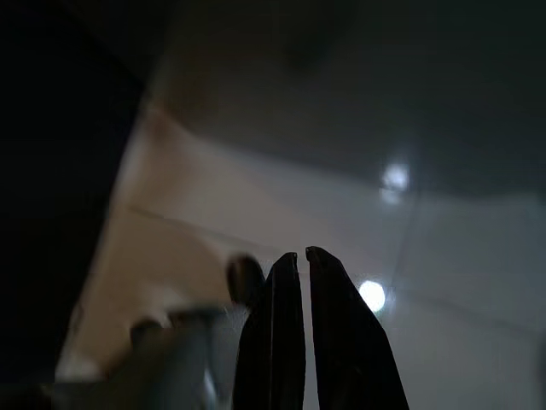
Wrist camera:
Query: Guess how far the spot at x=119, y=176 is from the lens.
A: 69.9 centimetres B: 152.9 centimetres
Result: A
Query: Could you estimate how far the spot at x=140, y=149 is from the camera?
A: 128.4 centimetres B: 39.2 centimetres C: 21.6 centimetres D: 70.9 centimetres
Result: D
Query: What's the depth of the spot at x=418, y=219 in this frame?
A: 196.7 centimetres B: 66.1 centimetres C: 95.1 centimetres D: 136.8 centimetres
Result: B
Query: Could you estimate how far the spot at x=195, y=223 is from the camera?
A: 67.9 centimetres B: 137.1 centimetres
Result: A
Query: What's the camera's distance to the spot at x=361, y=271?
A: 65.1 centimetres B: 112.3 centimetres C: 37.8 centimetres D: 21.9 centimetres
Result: A
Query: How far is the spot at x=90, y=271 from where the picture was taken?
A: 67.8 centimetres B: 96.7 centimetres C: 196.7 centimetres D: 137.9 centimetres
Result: A
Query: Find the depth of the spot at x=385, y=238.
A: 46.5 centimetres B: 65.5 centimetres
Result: B
